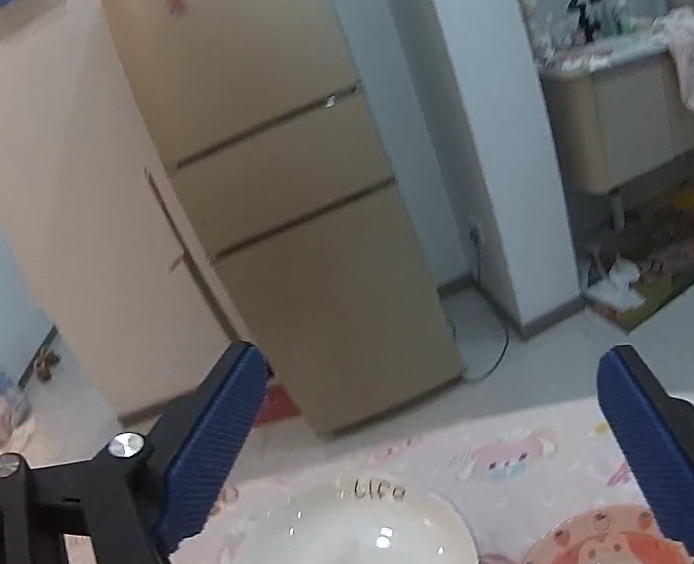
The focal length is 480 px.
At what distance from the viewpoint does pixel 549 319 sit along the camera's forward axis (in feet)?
4.98

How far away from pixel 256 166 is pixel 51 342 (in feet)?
10.04

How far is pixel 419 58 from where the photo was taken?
4.418 feet

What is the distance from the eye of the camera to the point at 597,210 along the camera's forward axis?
183.2 centimetres

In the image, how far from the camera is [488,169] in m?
1.26

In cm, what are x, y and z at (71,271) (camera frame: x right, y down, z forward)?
(-108.0, -0.4, 163.4)

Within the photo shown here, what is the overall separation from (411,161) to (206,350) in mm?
1073

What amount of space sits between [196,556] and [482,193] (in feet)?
3.98

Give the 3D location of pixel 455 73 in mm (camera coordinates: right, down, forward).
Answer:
(272, -539, 1129)

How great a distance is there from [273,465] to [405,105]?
1.30 metres

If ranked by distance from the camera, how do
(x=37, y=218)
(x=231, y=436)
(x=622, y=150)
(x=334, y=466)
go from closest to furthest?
(x=231, y=436), (x=334, y=466), (x=622, y=150), (x=37, y=218)

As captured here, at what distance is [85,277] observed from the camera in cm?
165.0

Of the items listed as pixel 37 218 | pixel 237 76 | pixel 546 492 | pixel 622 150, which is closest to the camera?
pixel 546 492

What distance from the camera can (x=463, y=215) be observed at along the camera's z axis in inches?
64.02

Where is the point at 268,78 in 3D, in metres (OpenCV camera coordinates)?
(-0.192, -0.454, 1.007)

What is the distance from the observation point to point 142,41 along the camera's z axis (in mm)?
929

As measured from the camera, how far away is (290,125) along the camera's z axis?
1.06 metres

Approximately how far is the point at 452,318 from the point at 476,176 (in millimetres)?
652

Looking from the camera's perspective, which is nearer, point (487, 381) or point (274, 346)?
point (274, 346)

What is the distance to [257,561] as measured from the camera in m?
0.37

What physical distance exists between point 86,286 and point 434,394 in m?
1.34

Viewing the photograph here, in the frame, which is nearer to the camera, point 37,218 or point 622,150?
point 622,150

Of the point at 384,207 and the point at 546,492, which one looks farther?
the point at 384,207
